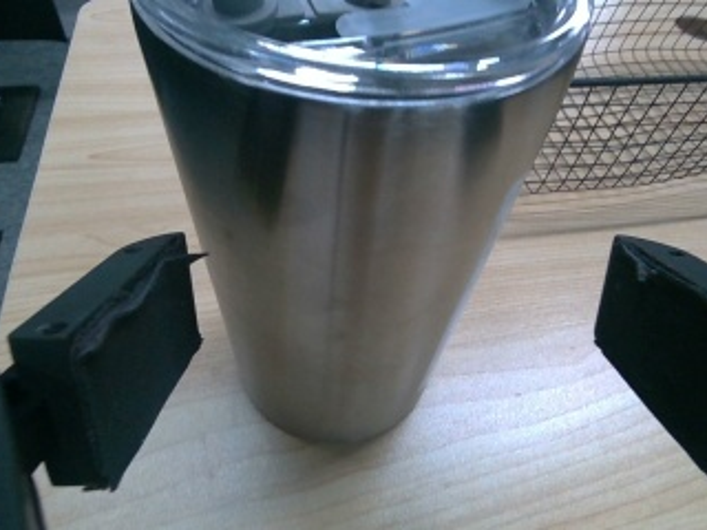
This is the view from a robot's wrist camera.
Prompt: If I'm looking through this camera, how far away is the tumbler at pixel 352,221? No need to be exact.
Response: Around 88 millimetres

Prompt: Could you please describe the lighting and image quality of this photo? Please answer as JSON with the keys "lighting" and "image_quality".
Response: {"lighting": "fairly bright, with reflections and glare on shiny surfaces", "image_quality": "somewhat soft and grainy, but the main objects are clear enough to make out"}

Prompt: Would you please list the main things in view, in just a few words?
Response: Metal tumbler, black gripper fingers, wire mesh, wooden surface.

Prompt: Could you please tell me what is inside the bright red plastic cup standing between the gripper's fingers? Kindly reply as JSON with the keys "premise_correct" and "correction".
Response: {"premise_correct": false, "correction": "The cup between the gripper's fingers is not bright red plastic; it has a silver, brushed-metal body with a clear lid, and its contents can't be seen."}

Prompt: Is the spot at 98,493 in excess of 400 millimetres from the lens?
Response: No

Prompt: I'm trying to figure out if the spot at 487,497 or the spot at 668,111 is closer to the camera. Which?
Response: The spot at 487,497

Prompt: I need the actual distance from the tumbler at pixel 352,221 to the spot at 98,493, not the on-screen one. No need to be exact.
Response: Around 163 millimetres

